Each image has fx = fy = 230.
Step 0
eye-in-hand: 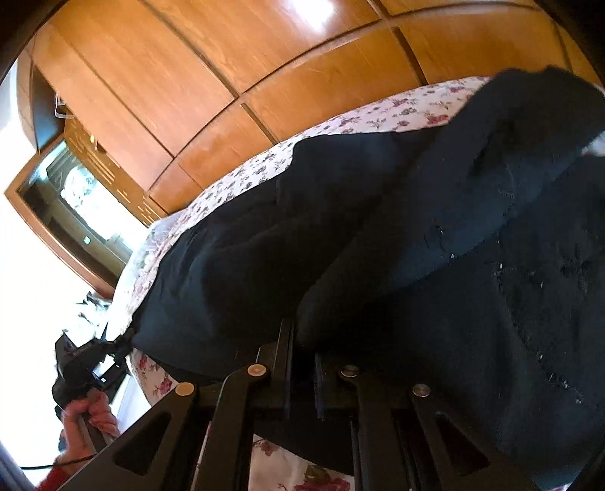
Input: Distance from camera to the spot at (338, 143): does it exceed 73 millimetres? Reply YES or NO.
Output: YES
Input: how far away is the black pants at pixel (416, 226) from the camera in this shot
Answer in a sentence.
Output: From the lens, the black pants at pixel (416, 226) are about 90 millimetres away.
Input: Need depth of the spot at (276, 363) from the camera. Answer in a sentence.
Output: Seen from the camera, the spot at (276, 363) lies at a depth of 83 millimetres.
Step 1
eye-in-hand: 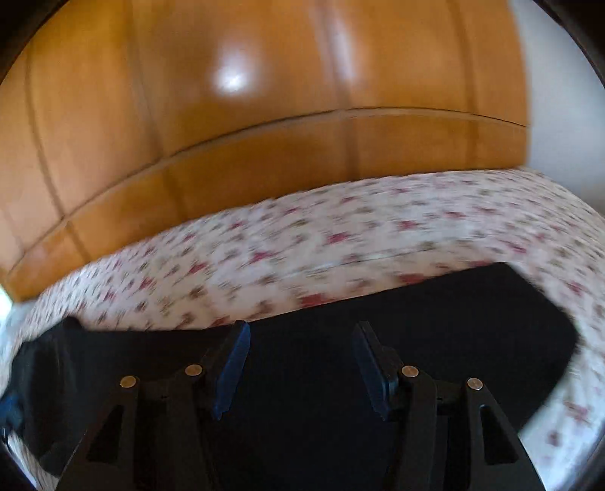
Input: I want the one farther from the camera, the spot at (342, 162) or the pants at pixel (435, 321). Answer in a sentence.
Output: Comparing the spot at (342, 162) with the pants at pixel (435, 321), the object at greater depth is the spot at (342, 162).
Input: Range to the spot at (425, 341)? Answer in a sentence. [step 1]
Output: The camera sees the spot at (425, 341) at a depth of 152 millimetres.
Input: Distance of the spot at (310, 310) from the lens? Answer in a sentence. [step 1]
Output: The range from the camera to the spot at (310, 310) is 203 millimetres.
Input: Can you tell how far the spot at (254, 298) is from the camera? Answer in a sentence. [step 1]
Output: Along the camera's viewing axis, the spot at (254, 298) is 238 millimetres out.
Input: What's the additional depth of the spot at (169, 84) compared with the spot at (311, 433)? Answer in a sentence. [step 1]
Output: The spot at (169, 84) is farther from the camera than the spot at (311, 433) by 183 millimetres.
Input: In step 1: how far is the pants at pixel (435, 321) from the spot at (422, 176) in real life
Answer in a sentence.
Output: A string stretched from the spot at (422, 176) to the pants at pixel (435, 321) would measure 385 millimetres.
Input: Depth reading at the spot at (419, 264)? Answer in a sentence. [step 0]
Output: The z-distance from the camera to the spot at (419, 264) is 94 millimetres.
